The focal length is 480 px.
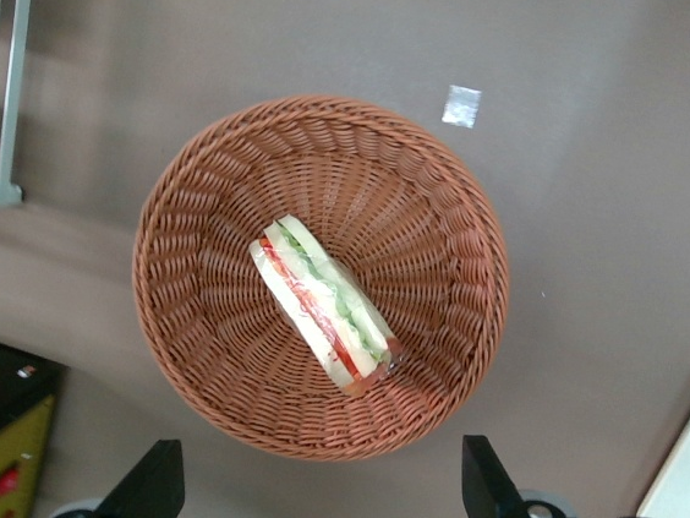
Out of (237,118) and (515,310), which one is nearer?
(237,118)

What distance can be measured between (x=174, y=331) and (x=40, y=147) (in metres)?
0.199

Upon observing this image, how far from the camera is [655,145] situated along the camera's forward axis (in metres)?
0.383

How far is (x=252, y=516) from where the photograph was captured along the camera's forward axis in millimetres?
481

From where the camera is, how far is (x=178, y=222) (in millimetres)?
381

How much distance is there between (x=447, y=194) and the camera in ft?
1.186

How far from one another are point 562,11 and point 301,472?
46.7cm

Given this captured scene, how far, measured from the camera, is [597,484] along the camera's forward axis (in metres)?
0.448

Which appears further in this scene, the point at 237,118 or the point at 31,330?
the point at 31,330

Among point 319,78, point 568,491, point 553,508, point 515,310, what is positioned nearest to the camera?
point 553,508

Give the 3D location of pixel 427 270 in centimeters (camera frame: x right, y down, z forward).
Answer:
(7.0, 1.0, 40.2)

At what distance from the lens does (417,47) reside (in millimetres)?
381

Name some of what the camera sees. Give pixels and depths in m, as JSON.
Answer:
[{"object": "sandwich", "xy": [322, 304], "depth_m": 0.335}, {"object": "basket", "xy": [204, 214], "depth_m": 0.403}]

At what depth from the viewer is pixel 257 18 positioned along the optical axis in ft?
1.263

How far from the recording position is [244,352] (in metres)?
0.432

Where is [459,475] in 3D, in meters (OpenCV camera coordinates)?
(0.112, 0.212, 0.456)

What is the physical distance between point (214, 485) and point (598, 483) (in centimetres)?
38.0

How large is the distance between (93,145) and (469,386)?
37.7 centimetres
